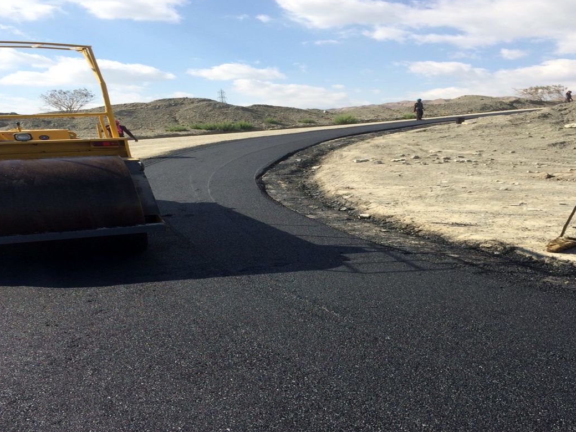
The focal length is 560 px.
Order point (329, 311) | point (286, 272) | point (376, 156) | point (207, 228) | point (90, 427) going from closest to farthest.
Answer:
point (90, 427) → point (329, 311) → point (286, 272) → point (207, 228) → point (376, 156)

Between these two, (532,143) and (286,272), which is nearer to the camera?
(286,272)

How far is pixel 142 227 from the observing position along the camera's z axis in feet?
19.5

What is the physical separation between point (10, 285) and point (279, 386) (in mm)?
3229

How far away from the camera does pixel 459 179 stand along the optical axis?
12.3 m

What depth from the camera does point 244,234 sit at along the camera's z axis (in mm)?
7353

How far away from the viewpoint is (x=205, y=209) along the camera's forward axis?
30.2 ft

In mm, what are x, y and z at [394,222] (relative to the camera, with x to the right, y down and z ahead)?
(1623, 101, 8437)

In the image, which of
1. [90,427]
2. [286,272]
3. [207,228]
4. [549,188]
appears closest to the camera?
[90,427]

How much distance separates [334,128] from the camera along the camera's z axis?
107 feet

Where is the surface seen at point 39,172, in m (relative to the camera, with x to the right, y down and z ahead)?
(-2.63, -0.46, 5.96)

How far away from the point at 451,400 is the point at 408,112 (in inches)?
2175

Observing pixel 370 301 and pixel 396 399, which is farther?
pixel 370 301

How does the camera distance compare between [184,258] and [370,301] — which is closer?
[370,301]

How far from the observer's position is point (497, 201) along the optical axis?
9.82 m

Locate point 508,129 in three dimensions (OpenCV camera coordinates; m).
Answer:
(8.95, -3.51, 22.46)

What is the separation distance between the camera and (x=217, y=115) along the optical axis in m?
52.4

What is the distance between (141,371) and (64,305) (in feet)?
5.06

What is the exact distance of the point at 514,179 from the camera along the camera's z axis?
12.4 meters

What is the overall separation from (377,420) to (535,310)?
2223mm

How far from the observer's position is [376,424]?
115 inches

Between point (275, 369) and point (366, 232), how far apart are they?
4347 millimetres

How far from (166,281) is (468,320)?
2795 mm
